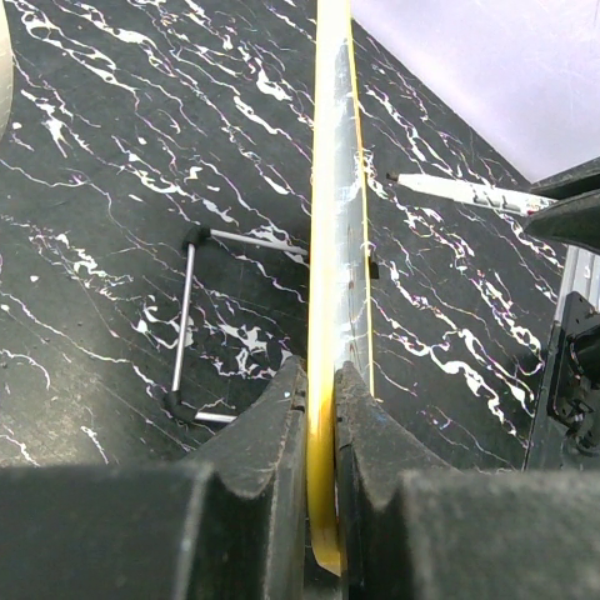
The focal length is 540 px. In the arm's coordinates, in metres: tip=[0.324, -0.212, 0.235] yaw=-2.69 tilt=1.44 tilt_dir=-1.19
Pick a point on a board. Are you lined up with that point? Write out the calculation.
Board: at (340, 290)
Going straight down, the gripper lands at: (320, 369)
Error right in the image: about -0.005 m, after correcting for the viewing angle (in raw pixels, the point is right of the landing spot)
Error up in the image: about 0.015 m
Image right, in the arm's axes = (cos(yaw), sin(yaw)) = (cos(-2.69), sin(-2.69)) = (-0.900, -0.436)
Image up, in the arm's axes = (-sin(yaw), cos(yaw)) = (0.436, -0.900)
Move = error right * image right + error up * image up = -0.005 * (-0.900, -0.436) + 0.015 * (0.436, -0.900) = (0.011, -0.011) m
Goal = tip + move = (0.324, -0.212) + (0.011, -0.011) = (0.335, -0.223) m
Length of the move = sqrt(0.011^2 + (-0.011)^2) = 0.016 m
Lined up (within 0.02 m)? 0.016 < 0.02, so yes
